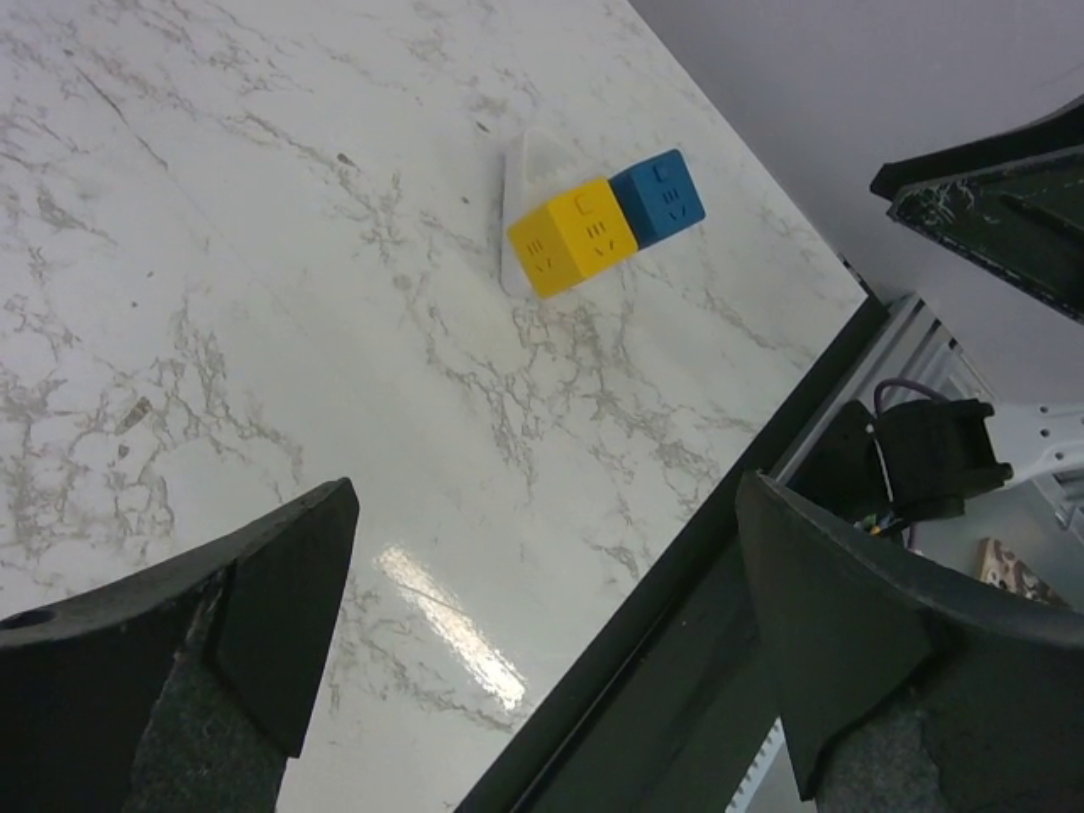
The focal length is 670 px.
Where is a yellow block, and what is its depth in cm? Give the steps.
Position in the image: (578, 236)
Edges: (520, 263), (622, 212)
Size in pixels = sqrt((622 - 520)^2 + (263 - 212)^2) = 114 px
Real size ≈ 8.1 cm
Depth = focal length * real size / size in pixels = 670 * 8.1 / 114 = 47.6 cm
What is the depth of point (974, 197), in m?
0.241
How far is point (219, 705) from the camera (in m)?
0.089
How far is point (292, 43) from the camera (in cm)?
50.9
